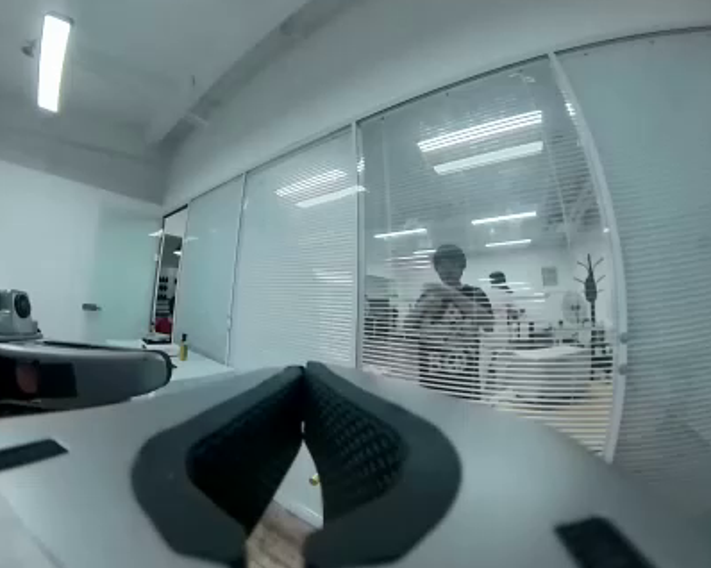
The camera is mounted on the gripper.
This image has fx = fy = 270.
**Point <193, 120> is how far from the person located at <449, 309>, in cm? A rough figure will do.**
~315 centimetres

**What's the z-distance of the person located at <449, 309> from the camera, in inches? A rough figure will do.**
~45 inches

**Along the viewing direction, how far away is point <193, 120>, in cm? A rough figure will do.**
~233 centimetres

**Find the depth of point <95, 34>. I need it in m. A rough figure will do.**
~0.94 metres

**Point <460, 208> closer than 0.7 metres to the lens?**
no

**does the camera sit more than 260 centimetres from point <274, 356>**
no

